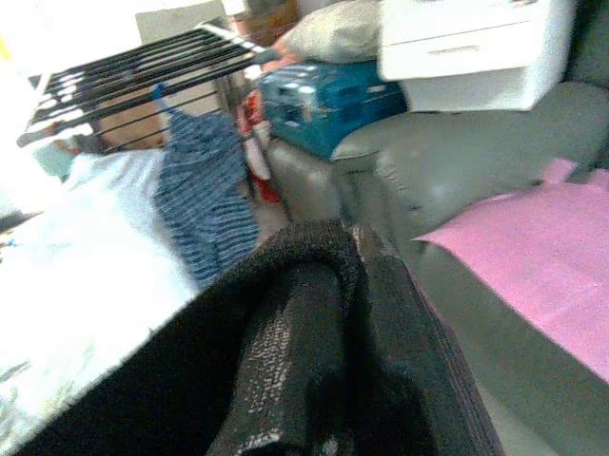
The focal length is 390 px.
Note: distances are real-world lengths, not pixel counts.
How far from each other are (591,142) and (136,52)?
124.8 centimetres

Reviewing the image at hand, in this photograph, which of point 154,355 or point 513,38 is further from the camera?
point 513,38

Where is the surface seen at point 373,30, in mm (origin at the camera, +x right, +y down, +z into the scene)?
(189, -533, 1054)

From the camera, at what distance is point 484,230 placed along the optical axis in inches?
28.38

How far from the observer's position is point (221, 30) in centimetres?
110.9

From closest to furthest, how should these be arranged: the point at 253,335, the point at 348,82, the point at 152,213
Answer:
the point at 253,335, the point at 152,213, the point at 348,82

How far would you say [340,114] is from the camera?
1070mm

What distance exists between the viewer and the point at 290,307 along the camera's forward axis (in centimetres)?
6.1

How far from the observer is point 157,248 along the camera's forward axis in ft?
2.706

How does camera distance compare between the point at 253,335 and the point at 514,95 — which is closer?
the point at 253,335

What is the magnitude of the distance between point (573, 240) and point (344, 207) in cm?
59.9

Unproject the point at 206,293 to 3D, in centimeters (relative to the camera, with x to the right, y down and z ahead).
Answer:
(-1.8, 1.3, 7.3)

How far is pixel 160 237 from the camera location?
2.748 feet

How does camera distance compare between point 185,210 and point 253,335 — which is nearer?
point 253,335

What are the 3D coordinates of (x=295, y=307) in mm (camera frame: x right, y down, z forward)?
(-1, 13, 61)

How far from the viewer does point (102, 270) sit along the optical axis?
0.732m

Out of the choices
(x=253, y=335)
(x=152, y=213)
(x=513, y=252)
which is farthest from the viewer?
(x=152, y=213)

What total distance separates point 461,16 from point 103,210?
0.845 metres

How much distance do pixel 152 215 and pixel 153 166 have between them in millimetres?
116

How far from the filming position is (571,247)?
65.3 cm

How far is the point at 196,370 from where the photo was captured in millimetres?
71

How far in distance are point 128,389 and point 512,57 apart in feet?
3.019

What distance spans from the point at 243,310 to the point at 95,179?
810 millimetres
